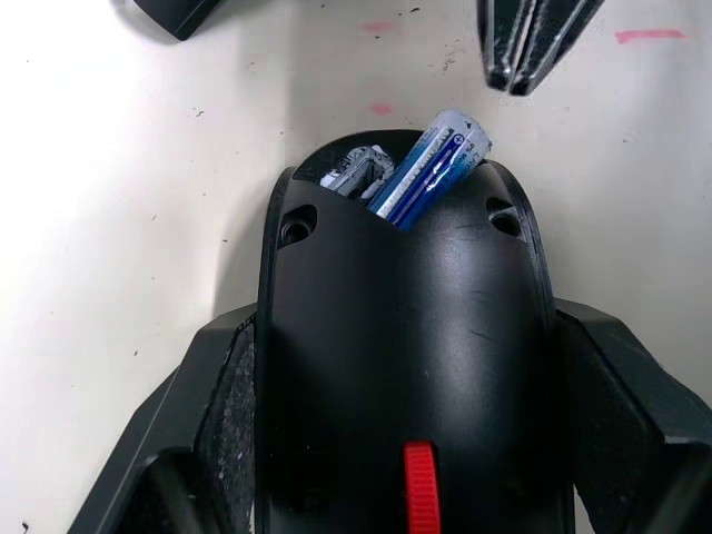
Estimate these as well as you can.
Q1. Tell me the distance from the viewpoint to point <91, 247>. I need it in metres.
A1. approximately 0.112 m

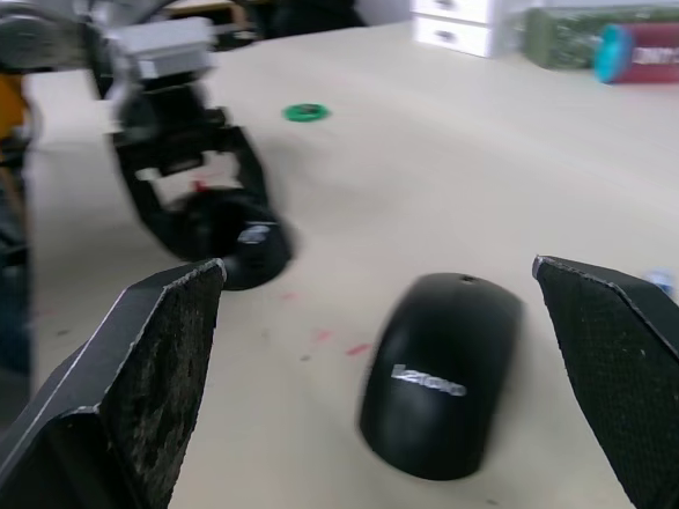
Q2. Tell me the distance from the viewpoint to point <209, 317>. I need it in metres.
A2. approximately 0.091 m

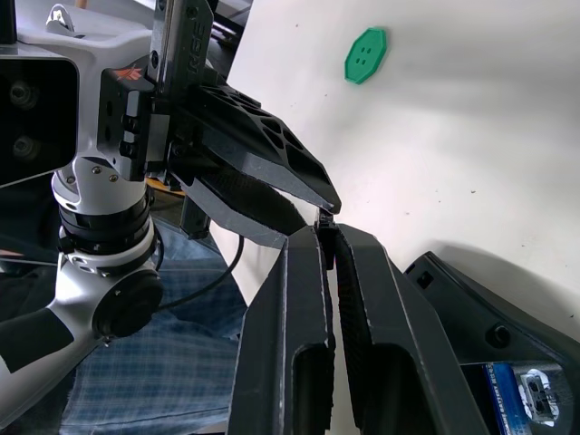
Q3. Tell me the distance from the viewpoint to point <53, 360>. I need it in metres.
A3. approximately 0.274 m

